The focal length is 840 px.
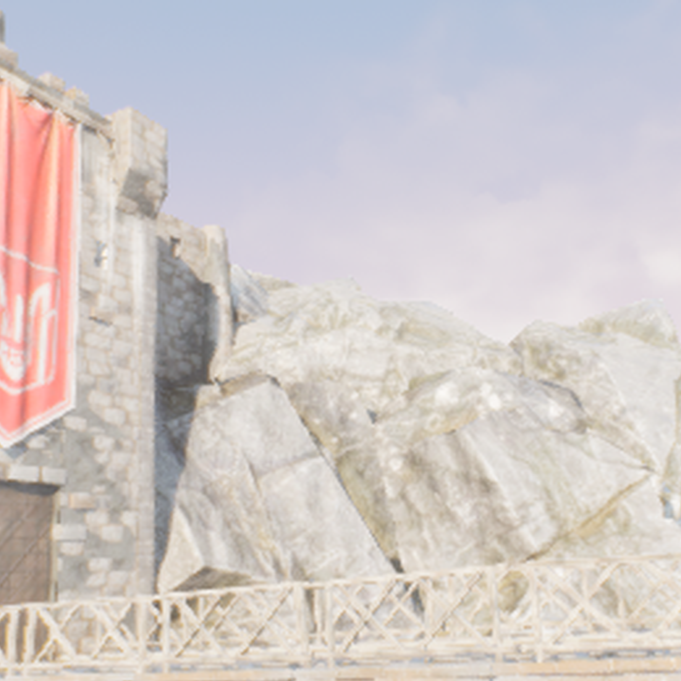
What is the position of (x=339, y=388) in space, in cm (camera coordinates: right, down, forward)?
(13, 191, 3199)

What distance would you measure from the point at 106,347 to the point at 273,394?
7.86 m

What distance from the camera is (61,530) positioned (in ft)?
66.6

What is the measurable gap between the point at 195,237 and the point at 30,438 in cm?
1310

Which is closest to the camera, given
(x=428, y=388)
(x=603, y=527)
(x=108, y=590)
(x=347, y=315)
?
(x=108, y=590)

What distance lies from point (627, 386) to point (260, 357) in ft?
46.1

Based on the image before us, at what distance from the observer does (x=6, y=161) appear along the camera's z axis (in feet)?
68.3

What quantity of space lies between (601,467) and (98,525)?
1687 centimetres

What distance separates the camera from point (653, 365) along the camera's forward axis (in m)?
32.9

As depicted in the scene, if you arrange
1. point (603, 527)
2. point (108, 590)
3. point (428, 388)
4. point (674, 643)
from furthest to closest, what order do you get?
point (428, 388), point (603, 527), point (108, 590), point (674, 643)

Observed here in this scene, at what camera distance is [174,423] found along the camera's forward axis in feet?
89.7

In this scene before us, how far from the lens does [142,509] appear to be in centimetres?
2265

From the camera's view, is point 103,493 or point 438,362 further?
point 438,362

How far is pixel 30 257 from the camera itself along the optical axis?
69.1ft

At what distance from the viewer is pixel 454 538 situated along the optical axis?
28.0 meters

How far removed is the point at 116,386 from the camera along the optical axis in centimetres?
2280

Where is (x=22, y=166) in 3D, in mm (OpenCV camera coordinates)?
(-7598, -4194, 21355)

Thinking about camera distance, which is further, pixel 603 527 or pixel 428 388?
pixel 428 388

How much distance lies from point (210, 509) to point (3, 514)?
23.4 ft

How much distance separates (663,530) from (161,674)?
19.6 meters

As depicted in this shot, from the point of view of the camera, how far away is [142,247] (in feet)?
80.8

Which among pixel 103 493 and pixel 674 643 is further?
pixel 103 493

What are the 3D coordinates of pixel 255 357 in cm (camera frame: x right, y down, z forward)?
(-293, 69, 3115)
